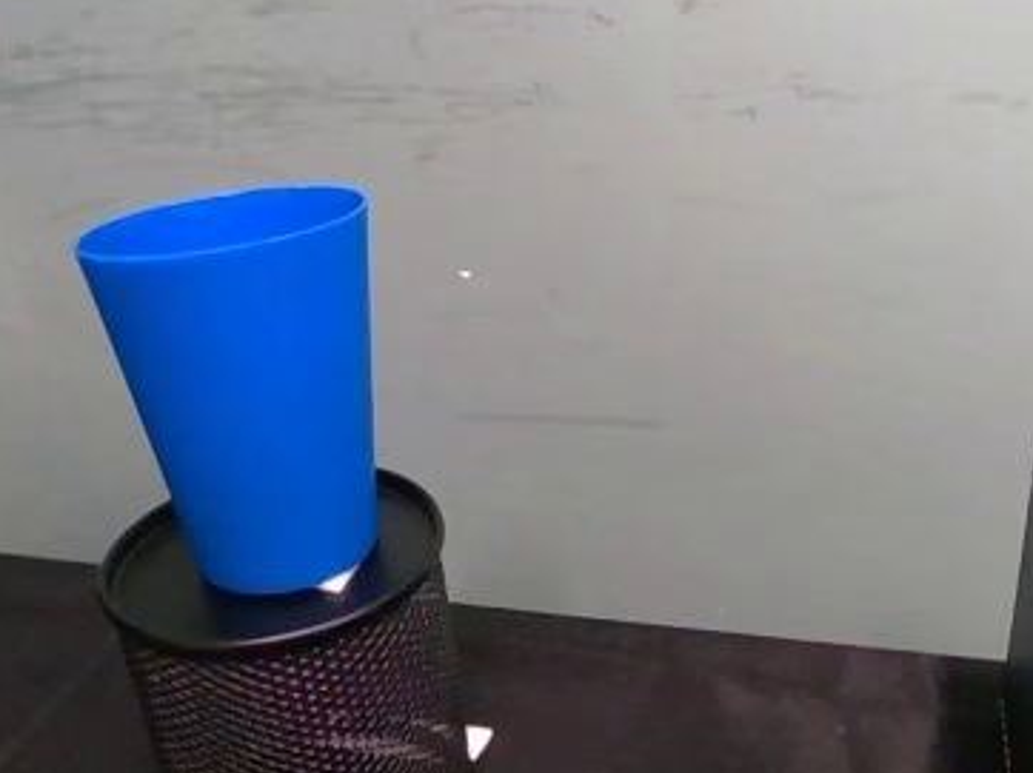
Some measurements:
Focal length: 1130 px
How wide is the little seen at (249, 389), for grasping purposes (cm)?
5.1cm.
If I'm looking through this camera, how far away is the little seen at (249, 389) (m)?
0.227m.
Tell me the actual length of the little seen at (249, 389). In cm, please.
9.6cm.
